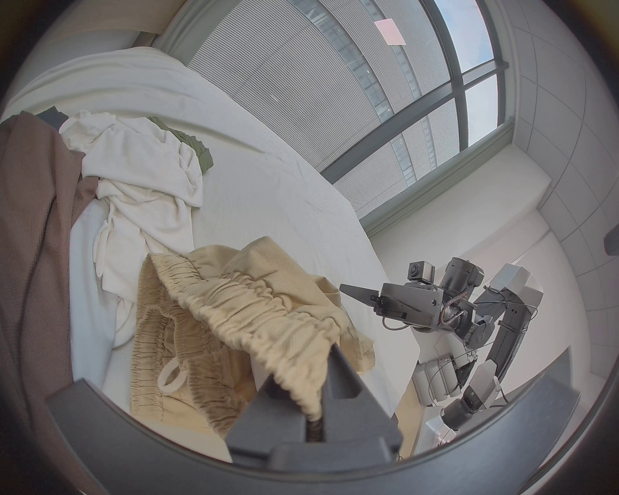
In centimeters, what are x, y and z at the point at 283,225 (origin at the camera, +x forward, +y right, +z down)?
(40.9, -6.2, -5.4)

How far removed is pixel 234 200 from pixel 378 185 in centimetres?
164.1

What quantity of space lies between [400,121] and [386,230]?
1.282 m

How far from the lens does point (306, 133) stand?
3.736 ft

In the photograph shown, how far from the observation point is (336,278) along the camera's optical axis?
47.8 centimetres

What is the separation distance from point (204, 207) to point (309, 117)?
1209mm

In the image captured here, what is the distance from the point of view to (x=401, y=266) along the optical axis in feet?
6.038

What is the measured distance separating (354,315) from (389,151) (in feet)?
4.927

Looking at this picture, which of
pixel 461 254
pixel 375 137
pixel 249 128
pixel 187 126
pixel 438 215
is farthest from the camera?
pixel 438 215

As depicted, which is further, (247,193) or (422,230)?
(422,230)

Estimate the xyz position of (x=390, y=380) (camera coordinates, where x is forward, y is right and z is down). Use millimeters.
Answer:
(398, 252, 410)

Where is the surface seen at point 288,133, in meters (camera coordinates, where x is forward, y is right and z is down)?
(1.109, -0.152, -0.859)

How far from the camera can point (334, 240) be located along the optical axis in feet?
2.096

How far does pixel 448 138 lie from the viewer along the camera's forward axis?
121.8cm

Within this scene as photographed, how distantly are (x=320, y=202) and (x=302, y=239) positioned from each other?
39.0 cm

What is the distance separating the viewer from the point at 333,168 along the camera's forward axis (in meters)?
1.409

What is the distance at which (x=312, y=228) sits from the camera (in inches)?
21.09

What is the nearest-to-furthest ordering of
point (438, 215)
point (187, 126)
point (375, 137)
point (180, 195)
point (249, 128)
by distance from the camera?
1. point (180, 195)
2. point (187, 126)
3. point (249, 128)
4. point (375, 137)
5. point (438, 215)

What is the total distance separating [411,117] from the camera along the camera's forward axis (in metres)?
1.012

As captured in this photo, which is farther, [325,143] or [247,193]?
[325,143]

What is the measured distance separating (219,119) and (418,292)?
2.216 ft

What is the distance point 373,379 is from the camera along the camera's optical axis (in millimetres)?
340

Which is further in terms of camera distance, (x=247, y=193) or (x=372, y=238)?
(x=372, y=238)
